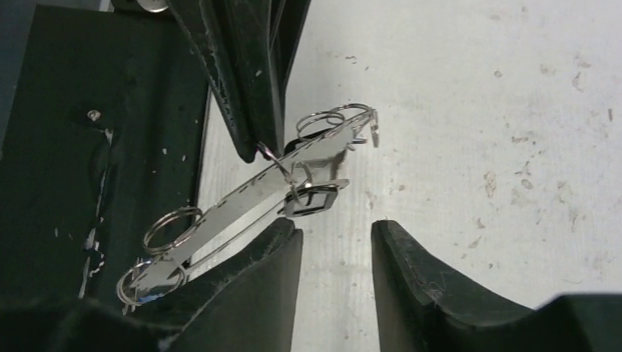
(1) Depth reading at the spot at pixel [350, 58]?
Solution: 14.2 in
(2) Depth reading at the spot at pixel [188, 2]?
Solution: 5.1 in
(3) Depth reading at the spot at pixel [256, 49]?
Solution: 5.3 in
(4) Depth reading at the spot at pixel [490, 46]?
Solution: 14.8 in
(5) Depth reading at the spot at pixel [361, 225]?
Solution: 12.8 in
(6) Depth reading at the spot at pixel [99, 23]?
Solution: 13.7 in
